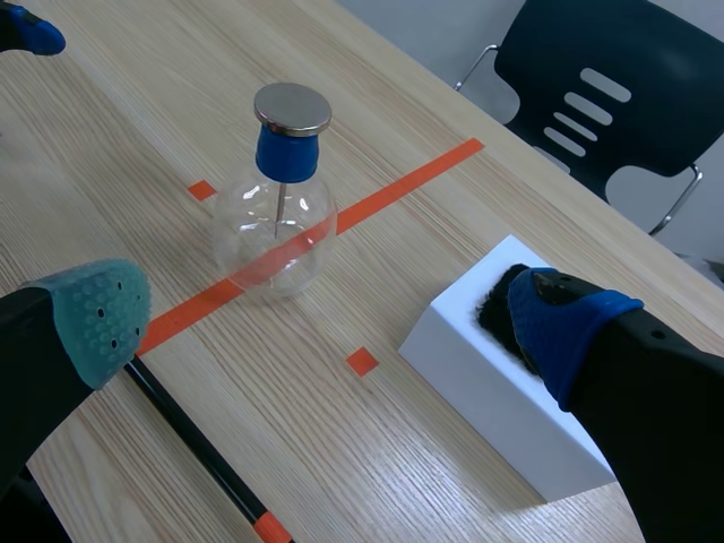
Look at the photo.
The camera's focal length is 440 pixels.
For point (294, 298) and the white box at (499, 391), whose distance to the camera is larger? Tell me briefly.
Answer: It's point (294, 298).
Which of these two is further from the camera: point (145, 46), point (658, 398)? Tell me briefly.
Answer: Looks like point (145, 46).
How far back from the lens is point (170, 319)? Tell me briefly.
Answer: 33.5 cm from the camera.
Check: point (587, 203) nearer than 100 cm to camera?
Answer: Yes.
